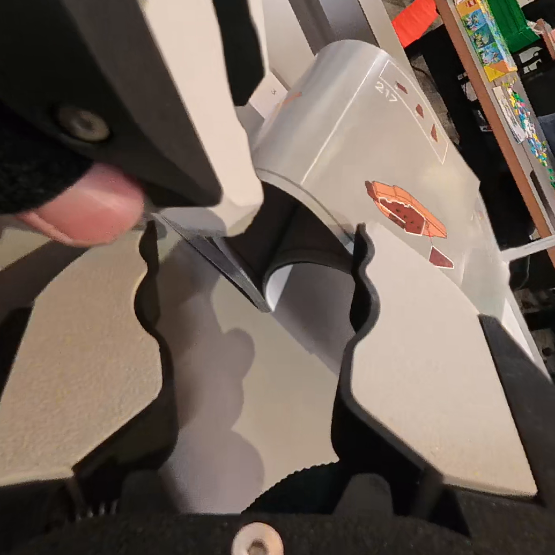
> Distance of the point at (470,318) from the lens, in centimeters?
9.3 cm.
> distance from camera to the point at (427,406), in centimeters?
7.5 cm.
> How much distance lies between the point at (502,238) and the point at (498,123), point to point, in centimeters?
46.2 cm.
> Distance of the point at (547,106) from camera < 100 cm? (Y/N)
N.
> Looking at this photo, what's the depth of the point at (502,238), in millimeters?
1624 mm.
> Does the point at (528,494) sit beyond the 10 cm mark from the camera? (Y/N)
N.
